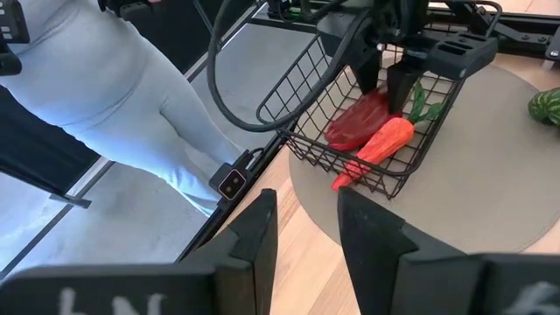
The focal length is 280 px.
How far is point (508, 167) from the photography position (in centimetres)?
36.3

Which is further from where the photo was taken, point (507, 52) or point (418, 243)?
point (507, 52)

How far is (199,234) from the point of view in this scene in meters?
0.47

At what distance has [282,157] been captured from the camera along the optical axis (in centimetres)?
49.7

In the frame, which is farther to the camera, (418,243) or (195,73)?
(195,73)

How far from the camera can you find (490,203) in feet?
1.14

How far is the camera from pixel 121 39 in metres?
0.71

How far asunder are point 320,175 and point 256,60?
5.636ft

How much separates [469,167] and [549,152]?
9.2cm

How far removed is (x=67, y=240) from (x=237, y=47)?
5.782 feet

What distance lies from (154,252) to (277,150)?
1.32 metres

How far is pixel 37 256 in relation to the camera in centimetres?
179.8

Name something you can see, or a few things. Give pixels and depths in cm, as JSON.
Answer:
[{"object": "orange carrot", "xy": [383, 146], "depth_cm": 40.2}]

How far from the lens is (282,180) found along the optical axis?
0.47m

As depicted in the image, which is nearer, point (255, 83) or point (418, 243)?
point (418, 243)

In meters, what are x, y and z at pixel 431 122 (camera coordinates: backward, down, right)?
(-0.432, -0.054, 0.234)

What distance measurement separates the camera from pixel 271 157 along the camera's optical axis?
0.51 meters

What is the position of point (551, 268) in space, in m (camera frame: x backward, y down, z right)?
(-0.035, 0.014, 0.034)
